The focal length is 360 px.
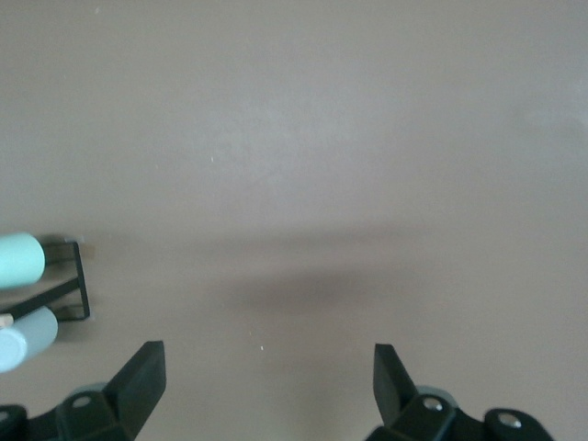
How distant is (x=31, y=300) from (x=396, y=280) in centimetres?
53.6

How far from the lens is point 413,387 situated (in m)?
0.12

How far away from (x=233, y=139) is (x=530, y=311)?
583 mm

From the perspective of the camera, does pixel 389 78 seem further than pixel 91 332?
No

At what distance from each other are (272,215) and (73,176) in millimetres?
322

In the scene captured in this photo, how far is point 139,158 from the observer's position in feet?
1.84

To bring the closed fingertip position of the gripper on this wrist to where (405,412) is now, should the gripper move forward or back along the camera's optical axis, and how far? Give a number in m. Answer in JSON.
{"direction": "back", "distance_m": 0.059}

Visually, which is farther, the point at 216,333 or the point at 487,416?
the point at 216,333

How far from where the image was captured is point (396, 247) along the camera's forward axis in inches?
23.25

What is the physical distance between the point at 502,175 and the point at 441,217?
0.12 metres

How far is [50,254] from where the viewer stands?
22.66 inches

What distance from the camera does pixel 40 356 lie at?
23.62 inches

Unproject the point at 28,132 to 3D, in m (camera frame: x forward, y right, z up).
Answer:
(0.552, -0.421, 0.140)

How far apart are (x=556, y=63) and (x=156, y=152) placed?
647 mm

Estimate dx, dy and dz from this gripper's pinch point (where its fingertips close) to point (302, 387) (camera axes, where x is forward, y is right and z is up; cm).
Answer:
(45.6, 2.2, -23.0)

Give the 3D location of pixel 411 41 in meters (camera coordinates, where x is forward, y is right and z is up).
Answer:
(0.547, 0.178, 0.279)

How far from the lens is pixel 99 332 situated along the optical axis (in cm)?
59.8

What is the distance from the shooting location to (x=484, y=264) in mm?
598

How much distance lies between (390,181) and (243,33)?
323 millimetres

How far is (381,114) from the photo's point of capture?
1.839 feet

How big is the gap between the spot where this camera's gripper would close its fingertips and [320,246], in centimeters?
42.7

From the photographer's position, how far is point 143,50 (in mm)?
540

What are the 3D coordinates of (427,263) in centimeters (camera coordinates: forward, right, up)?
(59.5, 22.0, -6.9)

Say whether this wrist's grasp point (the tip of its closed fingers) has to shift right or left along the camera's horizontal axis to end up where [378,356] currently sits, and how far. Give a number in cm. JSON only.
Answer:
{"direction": "right", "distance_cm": 4.8}

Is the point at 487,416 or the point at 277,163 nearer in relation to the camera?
the point at 487,416
